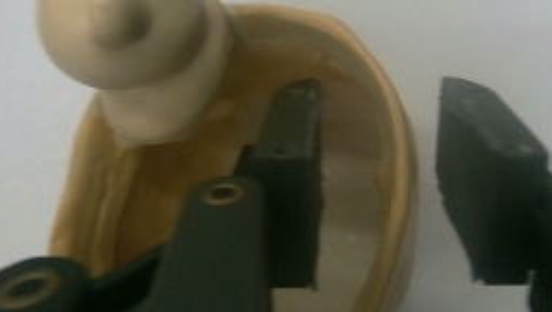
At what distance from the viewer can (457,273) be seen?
0.482 feet

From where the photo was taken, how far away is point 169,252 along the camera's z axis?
6.5cm

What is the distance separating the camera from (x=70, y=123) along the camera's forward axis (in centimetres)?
19.4

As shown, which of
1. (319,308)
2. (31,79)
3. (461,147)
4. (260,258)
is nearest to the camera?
(260,258)

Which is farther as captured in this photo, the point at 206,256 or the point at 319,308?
the point at 319,308

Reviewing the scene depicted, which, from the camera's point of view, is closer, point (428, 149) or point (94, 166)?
point (94, 166)

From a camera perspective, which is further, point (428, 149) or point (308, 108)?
point (428, 149)

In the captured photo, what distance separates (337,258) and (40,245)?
107mm

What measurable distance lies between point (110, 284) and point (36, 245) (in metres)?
0.132

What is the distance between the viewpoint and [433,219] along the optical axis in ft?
0.499

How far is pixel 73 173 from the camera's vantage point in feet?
0.335

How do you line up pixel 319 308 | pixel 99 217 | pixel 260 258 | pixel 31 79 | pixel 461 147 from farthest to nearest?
1. pixel 31 79
2. pixel 319 308
3. pixel 99 217
4. pixel 461 147
5. pixel 260 258

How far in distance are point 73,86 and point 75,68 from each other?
0.129m

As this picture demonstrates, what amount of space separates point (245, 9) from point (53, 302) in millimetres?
60

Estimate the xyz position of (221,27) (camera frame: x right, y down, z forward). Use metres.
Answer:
(-0.010, -0.025, 0.091)

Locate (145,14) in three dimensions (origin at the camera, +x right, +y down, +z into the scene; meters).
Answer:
(-0.019, -0.021, 0.073)

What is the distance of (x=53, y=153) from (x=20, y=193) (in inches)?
0.71

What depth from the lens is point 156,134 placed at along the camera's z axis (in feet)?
0.310

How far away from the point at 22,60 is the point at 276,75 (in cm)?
14.8

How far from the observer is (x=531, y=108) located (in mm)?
151

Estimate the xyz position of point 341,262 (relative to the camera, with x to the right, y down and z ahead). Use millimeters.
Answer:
(22, 35, 156)

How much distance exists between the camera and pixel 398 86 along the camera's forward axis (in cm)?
16.5

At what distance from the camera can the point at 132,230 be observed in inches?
3.95
